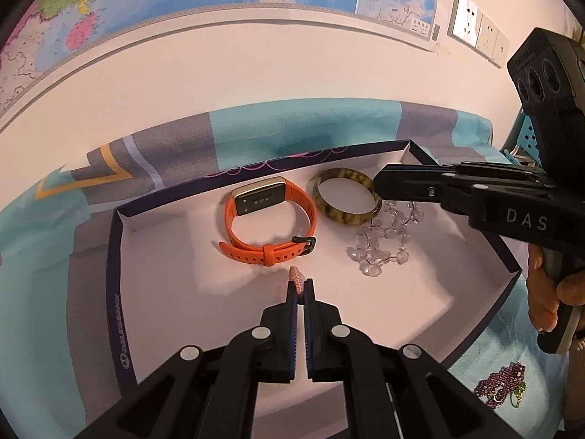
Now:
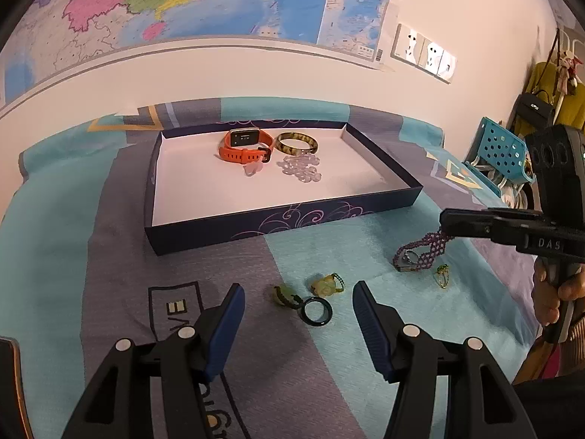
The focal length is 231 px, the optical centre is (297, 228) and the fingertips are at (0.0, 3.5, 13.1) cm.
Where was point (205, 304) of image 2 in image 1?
out of view
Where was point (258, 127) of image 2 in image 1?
[280, 171]
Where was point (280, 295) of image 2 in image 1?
out of view
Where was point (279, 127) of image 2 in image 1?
[314, 163]
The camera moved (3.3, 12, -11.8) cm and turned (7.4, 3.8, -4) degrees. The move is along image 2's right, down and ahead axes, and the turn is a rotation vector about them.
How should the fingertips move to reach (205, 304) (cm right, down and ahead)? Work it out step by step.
Same point in image 1: out of view, so can't triangulate
Depth by eye ≈ 14.4 cm
Right of the camera ≈ -6.4 cm
Down from the camera ≈ 5.3 cm
From the fingertips = (right, down, depth) - fingertips = (-6.4, 5.3, 14.4) - (0.0, 3.5, 13.1) = (-6.4, 1.8, 1.3) cm
Between the fingers? no
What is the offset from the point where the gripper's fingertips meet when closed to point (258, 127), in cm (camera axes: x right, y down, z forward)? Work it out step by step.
Same point in image 1: (280, 171)
Lens distortion: too large to triangulate
Depth by eye ≈ 30.8 cm
Right of the camera ≈ -5.7 cm
Down from the camera ≈ -14.5 cm
From the fingertips = (right, down, depth) - fingertips = (-5.7, -14.5, 30.8) - (0.0, 3.5, 13.1) = (-5.7, -18.0, 17.7) cm
Between the fingers? no
